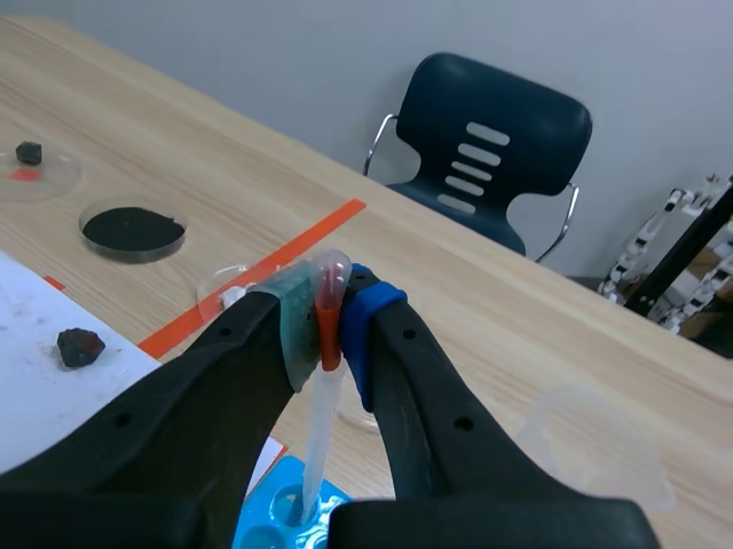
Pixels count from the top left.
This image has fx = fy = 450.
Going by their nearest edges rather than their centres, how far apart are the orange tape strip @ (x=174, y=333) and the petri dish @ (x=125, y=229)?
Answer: 2.1 inches.
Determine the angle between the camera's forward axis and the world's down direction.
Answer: 52 deg.
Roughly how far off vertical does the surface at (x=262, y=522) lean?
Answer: 78 deg.
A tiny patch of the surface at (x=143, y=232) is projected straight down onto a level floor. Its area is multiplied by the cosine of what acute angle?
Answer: 1 deg.
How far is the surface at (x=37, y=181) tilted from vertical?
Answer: 90 deg.
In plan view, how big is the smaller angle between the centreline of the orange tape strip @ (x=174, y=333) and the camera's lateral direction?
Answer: 60 deg.
